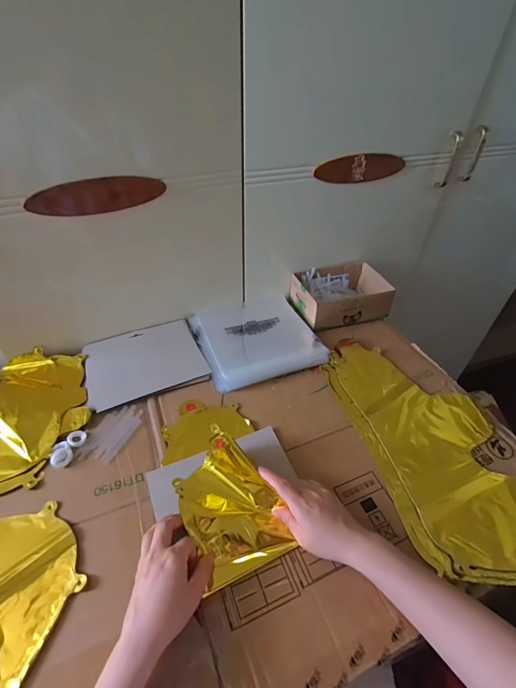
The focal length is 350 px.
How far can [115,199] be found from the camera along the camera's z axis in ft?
1.762

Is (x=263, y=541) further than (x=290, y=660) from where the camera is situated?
Yes

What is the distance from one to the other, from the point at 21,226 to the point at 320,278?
2.173 ft

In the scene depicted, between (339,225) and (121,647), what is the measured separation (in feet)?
2.438

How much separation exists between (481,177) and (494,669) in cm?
120.8

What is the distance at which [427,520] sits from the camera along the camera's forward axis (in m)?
0.453

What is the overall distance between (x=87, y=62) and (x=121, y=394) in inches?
34.96

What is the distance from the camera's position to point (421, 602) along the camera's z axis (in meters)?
0.349

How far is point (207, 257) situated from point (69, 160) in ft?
2.108

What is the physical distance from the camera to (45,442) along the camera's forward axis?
508 mm

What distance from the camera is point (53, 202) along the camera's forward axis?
0.504 metres

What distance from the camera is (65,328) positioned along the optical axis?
0.842m

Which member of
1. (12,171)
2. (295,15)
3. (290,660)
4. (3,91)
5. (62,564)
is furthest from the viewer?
(12,171)

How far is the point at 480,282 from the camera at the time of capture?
123.5cm

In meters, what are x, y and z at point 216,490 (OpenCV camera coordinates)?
(-0.055, 0.193, 0.457)

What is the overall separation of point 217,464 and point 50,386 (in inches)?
12.89

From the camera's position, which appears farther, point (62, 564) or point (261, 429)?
point (261, 429)

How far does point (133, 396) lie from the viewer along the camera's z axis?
1.897 feet

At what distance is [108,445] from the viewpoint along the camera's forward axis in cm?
51.6

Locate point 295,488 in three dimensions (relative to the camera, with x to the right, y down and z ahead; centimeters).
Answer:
(4.7, 17.8, 42.6)

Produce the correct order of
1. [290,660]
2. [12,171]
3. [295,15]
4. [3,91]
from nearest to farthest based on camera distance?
[290,660]
[295,15]
[3,91]
[12,171]

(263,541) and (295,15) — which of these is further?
(295,15)

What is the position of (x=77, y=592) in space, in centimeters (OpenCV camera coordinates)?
(-19.9, 27.4, 38.1)
